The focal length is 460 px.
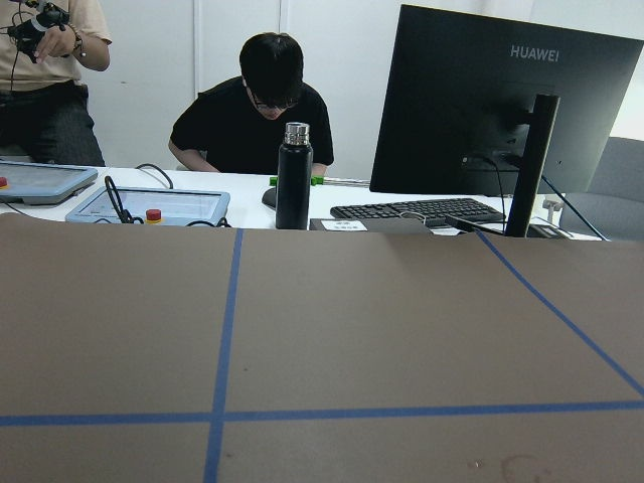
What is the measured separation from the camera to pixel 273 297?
54.7 cm

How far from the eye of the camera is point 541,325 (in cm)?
54.1

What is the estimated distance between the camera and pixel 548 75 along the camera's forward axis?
85.0cm

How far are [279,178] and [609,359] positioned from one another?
671mm

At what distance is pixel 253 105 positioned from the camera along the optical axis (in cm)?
139.7

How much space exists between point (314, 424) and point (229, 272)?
270 mm

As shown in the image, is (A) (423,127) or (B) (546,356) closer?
(B) (546,356)

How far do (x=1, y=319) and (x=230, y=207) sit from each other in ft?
2.19

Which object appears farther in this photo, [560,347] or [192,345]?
[560,347]

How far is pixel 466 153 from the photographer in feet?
2.86

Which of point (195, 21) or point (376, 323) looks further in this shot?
point (195, 21)

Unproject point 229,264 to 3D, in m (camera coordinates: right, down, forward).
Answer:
(-0.122, 0.032, 0.613)

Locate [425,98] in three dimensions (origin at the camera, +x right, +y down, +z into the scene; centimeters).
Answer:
(17.7, -24.4, 80.0)

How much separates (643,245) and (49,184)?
1.22m

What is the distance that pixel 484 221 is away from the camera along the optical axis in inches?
44.46

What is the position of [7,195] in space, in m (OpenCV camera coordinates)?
(-0.672, -0.094, 0.987)

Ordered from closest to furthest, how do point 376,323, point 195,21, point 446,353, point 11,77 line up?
point 446,353, point 376,323, point 11,77, point 195,21

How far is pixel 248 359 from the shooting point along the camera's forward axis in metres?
0.44

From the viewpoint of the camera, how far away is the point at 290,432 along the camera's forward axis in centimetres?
36.1

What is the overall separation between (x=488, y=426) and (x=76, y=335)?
15.13 inches

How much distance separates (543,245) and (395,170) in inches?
11.11

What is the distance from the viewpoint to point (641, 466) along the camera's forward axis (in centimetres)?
35.9

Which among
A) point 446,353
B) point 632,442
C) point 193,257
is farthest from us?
point 193,257
